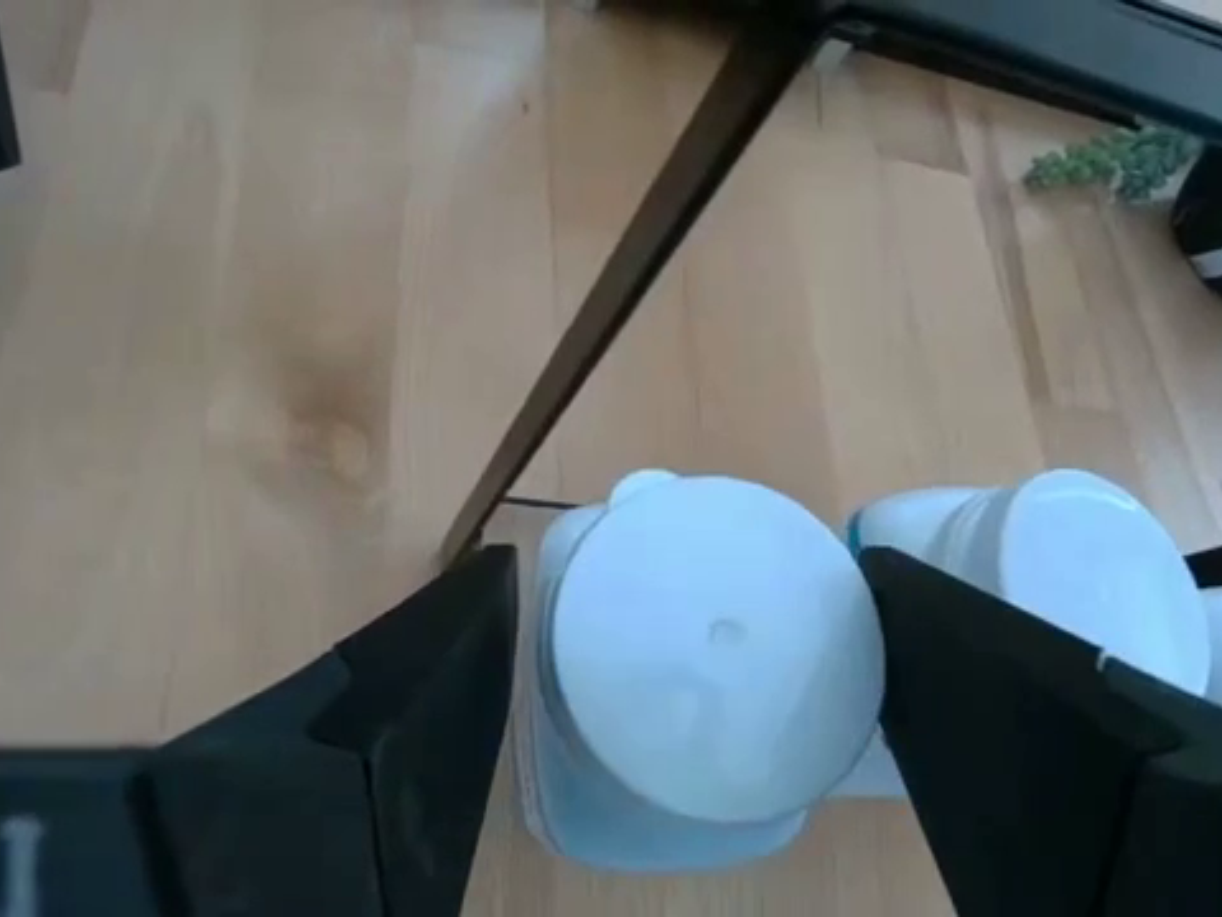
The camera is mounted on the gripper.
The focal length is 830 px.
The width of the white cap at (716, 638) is thirty-nine millimetres.
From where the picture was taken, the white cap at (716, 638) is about ninety-four millimetres away.
